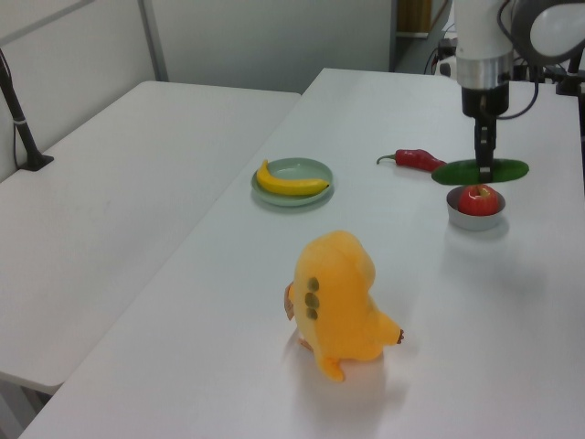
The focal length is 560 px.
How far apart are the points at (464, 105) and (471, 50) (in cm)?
10.0
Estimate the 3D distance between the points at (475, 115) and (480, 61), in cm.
9.5
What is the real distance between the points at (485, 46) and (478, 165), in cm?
20.0
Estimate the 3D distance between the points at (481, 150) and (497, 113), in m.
0.064
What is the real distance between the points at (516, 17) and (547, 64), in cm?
8.1
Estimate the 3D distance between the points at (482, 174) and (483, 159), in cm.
3.6
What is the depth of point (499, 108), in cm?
91.3
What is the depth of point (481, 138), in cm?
92.1
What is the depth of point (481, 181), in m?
0.998
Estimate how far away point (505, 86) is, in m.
0.908
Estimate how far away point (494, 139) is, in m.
0.950
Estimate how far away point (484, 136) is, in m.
0.922
